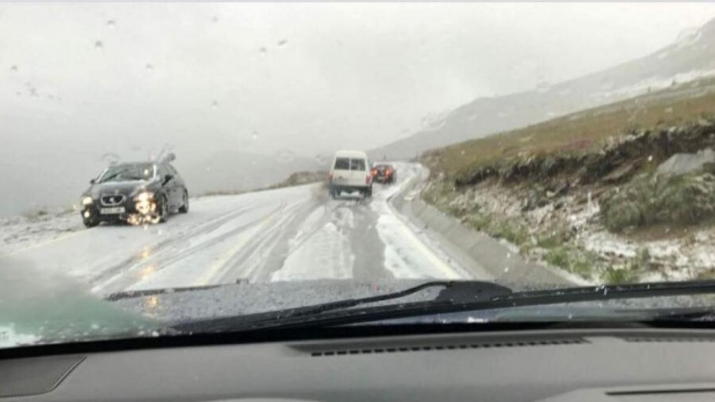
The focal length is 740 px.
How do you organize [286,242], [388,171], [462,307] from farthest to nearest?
[388,171] > [286,242] > [462,307]

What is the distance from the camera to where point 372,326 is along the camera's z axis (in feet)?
10.6

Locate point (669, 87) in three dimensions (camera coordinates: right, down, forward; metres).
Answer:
(8.08, -2.93, 19.17)

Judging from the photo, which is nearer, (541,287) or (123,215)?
(541,287)

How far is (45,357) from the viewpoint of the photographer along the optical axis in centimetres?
299

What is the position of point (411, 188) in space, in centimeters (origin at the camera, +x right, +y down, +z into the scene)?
(200, -46, 2748)

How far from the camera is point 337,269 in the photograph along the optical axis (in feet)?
32.9

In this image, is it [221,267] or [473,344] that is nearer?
[473,344]

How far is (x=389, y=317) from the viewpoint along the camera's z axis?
3.26 m

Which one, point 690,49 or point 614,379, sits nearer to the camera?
point 614,379

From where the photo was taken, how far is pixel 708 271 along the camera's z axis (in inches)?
366

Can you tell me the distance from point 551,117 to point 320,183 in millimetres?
10325

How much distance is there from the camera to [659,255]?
10570 millimetres

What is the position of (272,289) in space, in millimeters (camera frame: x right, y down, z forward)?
(-496, 519, 4324)

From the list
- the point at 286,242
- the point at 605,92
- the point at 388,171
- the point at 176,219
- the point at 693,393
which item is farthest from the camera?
the point at 388,171

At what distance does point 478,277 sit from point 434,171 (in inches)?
662

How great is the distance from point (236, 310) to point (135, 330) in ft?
1.69

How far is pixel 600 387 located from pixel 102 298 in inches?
111

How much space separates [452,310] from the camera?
3.39 m

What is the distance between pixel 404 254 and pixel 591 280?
3443 mm

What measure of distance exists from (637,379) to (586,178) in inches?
563

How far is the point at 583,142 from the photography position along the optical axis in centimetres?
1838

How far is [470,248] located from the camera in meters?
13.0
